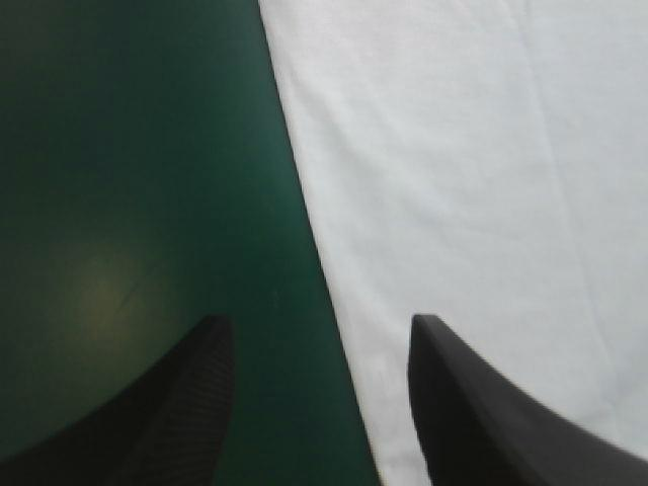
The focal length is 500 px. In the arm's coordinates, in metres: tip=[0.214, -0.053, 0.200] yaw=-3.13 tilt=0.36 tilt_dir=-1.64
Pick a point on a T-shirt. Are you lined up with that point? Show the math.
T-shirt: pixel (485, 152)
Spot straight below the gripper: (315, 279)
Gap right in the image ≈ 0.087 m
Gap up in the image ≈ 0.061 m
Image right, in the arm's axes = (cos(yaw), sin(yaw)) = (cos(-3.13), sin(-3.13)) = (-1.000, -0.012)
Image up, in the arm's axes = (-sin(yaw), cos(yaw)) = (0.012, -1.000)
Move = gap right * image right + gap up * image up = 0.087 * (-1.000, -0.012) + 0.061 * (0.012, -1.000) = (-0.086, -0.062) m
Target = tip + move = (0.214, -0.053) + (-0.086, -0.062) = (0.128, -0.115) m
Distance to move = sqrt((-0.086)^2 + (-0.062)^2) = 0.106 m
Lined up (within 0.02 m)? 0.106 >= 0.02, so no
